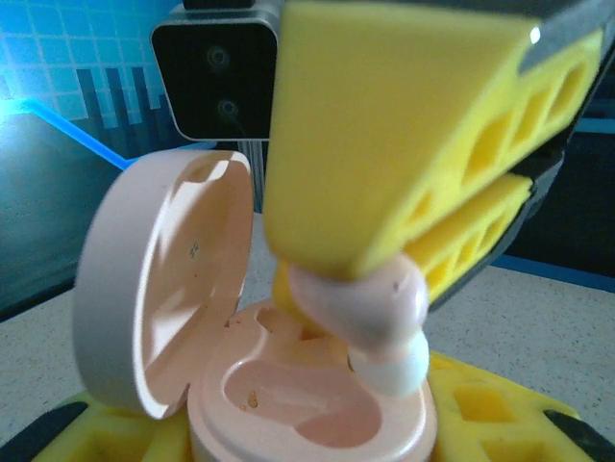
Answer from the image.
Could you tell me how far apart pixel (23, 366) and pixel (548, 184) really are, in mm? Just the number.
513
What depth does the camera see pixel (23, 366) at, in mm? Just the number.
407
How far off is pixel (544, 412) from whoever took this picture, in mm? Just the number.
60
What distance is pixel (268, 43) from the camera at, in mm? Just the number.
118
